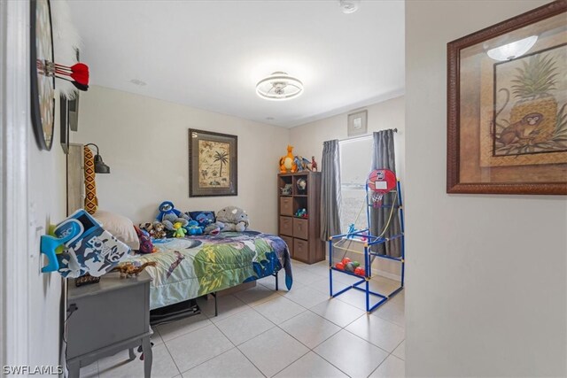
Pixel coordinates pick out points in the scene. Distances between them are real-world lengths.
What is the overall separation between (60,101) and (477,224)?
6.62 feet

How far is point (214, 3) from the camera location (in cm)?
164

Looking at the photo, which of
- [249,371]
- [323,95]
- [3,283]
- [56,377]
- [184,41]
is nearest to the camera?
[3,283]

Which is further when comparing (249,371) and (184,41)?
(184,41)

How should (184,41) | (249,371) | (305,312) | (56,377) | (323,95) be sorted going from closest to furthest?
(56,377)
(249,371)
(184,41)
(305,312)
(323,95)

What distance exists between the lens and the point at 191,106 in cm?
371

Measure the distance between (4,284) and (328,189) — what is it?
3943 mm

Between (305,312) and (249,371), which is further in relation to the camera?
(305,312)

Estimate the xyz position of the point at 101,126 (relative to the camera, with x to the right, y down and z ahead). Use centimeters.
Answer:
(-234, -81, 295)

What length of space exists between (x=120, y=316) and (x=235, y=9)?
2236 millimetres

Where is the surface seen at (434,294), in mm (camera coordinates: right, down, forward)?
(681, 475, 1034)

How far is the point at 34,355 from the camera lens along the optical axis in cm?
50

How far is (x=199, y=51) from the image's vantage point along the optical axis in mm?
2211

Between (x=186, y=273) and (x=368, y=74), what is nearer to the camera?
(x=186, y=273)

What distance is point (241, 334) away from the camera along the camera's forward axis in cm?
213

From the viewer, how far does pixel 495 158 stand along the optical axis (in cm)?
87

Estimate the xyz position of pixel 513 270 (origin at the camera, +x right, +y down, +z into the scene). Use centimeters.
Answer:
(84, 30, 84)

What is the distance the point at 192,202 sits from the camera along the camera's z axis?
148 inches

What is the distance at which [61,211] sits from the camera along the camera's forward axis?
1283 mm

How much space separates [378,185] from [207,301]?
2.63 metres

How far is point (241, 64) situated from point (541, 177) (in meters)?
2.48

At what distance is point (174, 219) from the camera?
3.26m

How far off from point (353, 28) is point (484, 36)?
1.26 m
